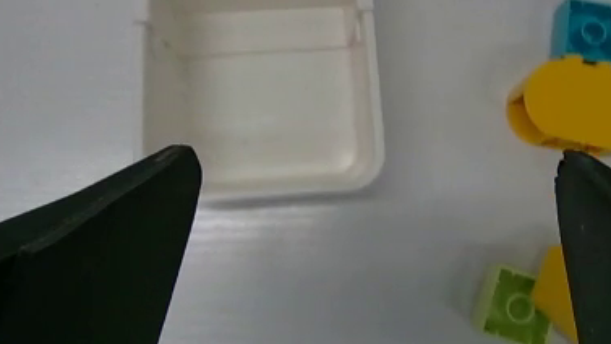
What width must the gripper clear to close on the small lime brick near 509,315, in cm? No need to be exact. 3 centimetres
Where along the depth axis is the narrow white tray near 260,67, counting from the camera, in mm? 317 millimetres
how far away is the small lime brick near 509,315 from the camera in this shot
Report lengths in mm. 286 millimetres
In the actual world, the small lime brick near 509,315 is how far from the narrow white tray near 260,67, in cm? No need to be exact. 17 centimetres
